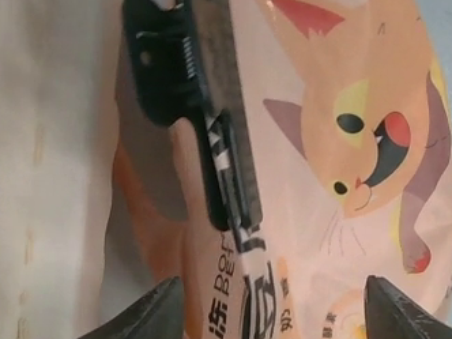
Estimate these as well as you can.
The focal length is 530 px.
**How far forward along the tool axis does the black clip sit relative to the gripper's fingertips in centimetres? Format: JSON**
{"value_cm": 5.0}

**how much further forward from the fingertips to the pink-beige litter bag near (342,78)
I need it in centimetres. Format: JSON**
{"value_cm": 8.6}

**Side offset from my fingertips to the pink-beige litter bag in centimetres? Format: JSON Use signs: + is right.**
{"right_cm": 2.6}

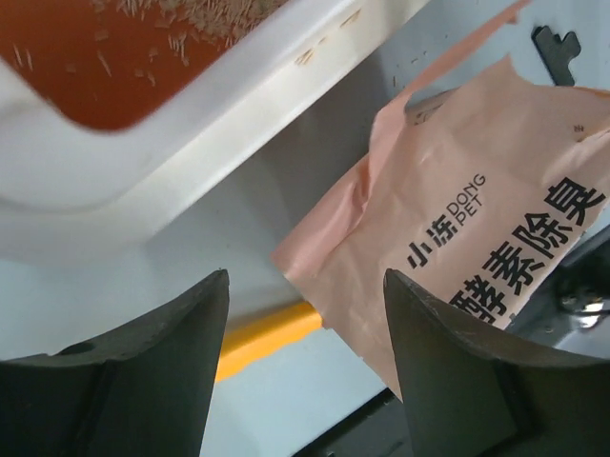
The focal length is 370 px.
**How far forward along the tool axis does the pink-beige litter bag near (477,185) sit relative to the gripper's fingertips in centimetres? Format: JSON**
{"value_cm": 6.7}

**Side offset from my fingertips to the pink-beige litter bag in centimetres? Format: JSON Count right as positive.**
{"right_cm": 9.5}

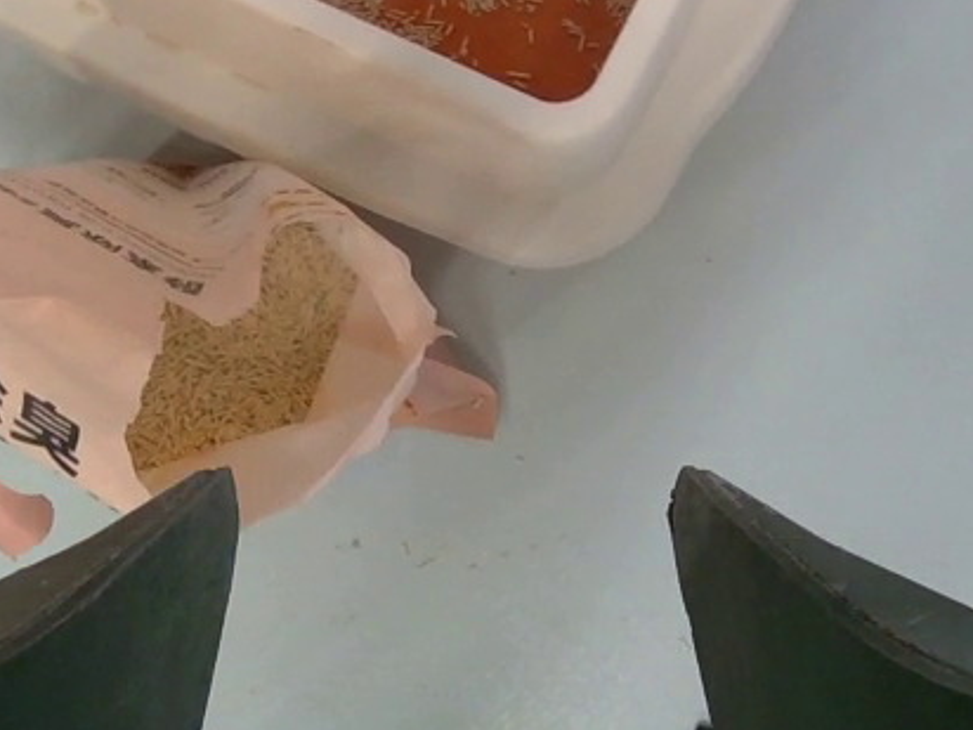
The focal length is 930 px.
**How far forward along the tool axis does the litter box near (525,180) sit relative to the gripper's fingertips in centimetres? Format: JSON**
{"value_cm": 17.3}

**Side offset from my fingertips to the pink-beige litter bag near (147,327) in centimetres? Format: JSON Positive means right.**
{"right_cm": -7.3}

